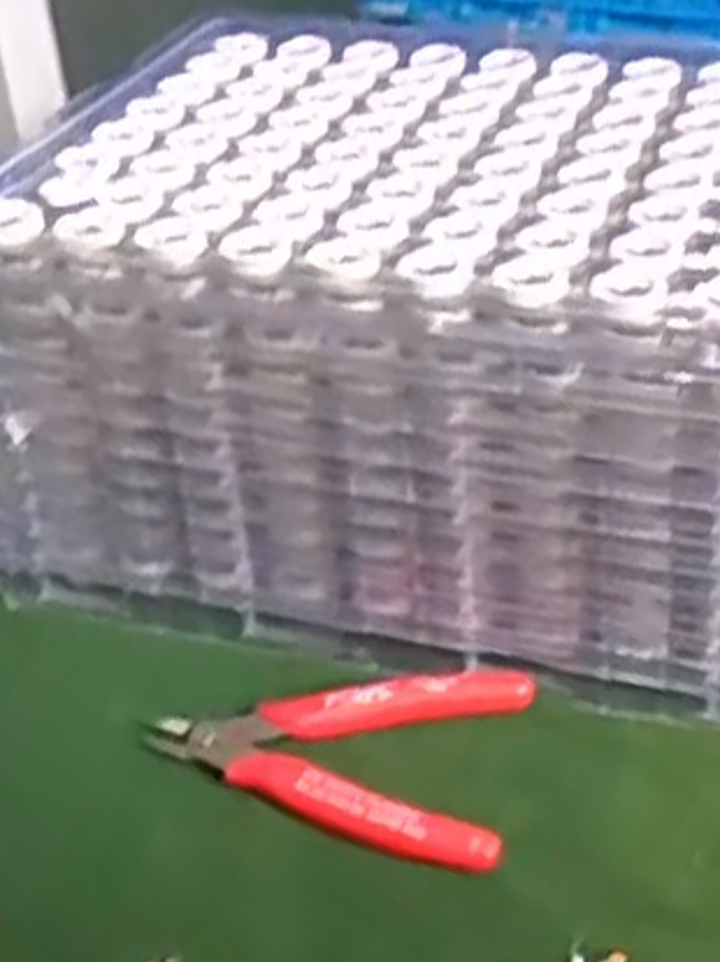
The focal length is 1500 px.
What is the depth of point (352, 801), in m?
0.49
